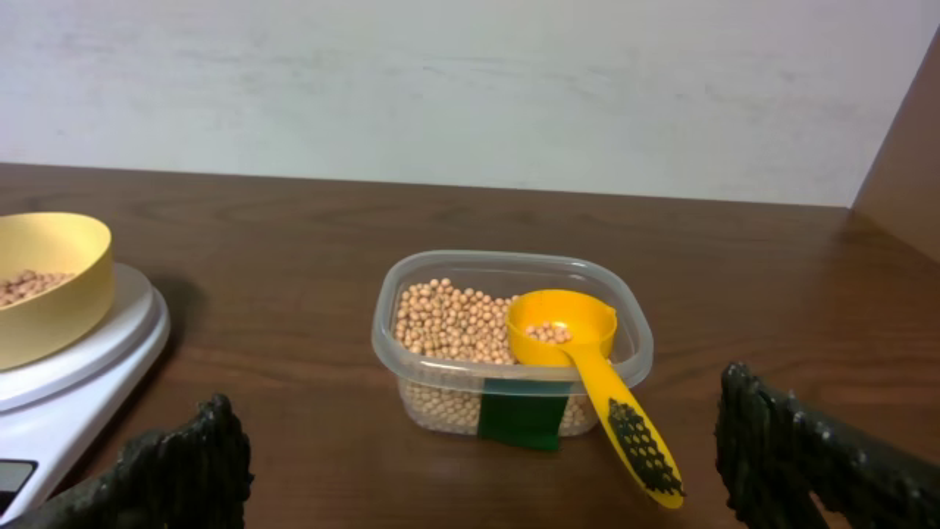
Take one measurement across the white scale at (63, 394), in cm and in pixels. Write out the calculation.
Actual span ≈ 5.3 cm
Edge pixels: (29, 364), (105, 425)
Span in pixels = √((105 - 29)² + (425 - 364)²) = 97 px
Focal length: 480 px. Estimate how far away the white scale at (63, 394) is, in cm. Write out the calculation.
Distance = focal length × actual span / span in pixels = 480 × 5.3 / 97 = 26.2 cm
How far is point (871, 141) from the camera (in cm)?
60.2
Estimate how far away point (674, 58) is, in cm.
54.8
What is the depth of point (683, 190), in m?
0.630
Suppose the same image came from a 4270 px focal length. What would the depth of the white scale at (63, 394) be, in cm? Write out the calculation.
Distance = focal length × actual span / span in pixels = 4270 × 5.3 / 97 = 233.3 cm
